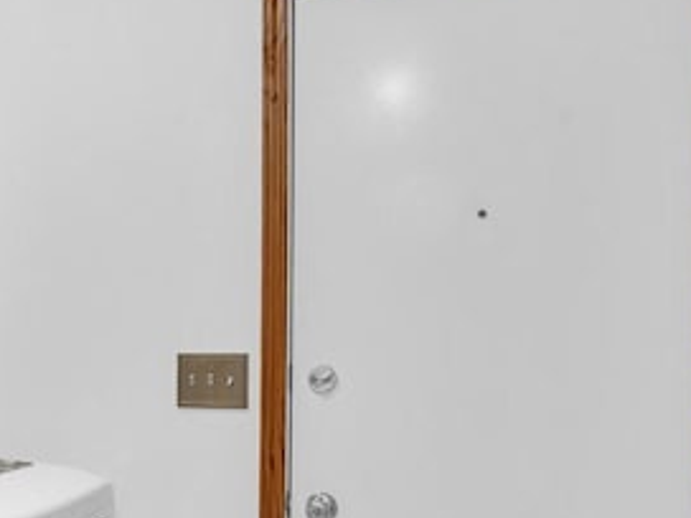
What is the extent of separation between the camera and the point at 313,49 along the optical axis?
196cm

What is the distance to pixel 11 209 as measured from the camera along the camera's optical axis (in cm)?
206

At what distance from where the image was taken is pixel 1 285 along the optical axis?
204 cm

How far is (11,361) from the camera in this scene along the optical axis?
79.4 inches

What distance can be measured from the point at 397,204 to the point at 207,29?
65 centimetres

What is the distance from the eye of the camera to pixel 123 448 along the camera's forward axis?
1939mm

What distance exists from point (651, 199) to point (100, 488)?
1.32 m

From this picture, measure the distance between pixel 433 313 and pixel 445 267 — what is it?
10 centimetres

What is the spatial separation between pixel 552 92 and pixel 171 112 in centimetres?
87

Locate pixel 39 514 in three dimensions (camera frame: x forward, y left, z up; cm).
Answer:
(143, 59, -49)

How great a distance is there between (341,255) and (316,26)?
0.54m

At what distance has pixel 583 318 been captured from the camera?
5.88ft

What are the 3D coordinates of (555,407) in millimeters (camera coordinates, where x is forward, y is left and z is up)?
(1783, -429, -320)

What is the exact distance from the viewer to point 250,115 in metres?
1.97

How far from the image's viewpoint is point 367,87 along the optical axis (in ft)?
6.31

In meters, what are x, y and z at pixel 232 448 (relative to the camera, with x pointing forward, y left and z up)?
(1.89, 0.27, -0.46)

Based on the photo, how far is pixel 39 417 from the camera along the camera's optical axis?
6.52 feet

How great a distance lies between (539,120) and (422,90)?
0.26 meters
